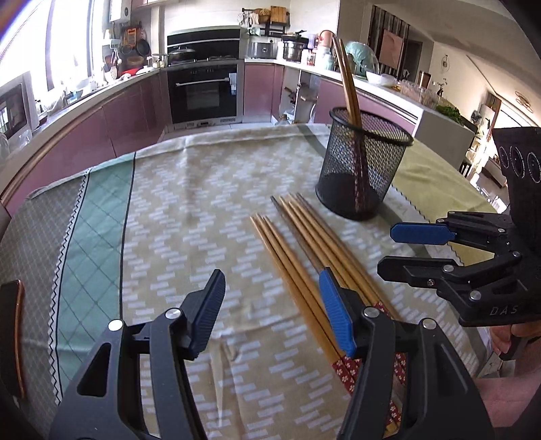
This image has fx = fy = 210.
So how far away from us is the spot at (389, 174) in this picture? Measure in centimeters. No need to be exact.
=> 18 centimeters
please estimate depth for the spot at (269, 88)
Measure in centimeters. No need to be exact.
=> 201 centimeters
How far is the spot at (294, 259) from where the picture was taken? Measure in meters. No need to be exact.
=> 0.17 meters
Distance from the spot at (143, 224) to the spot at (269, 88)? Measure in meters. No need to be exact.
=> 2.36 meters
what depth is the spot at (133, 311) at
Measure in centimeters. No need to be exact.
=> 12 centimeters
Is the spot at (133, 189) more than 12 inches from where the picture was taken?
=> nope
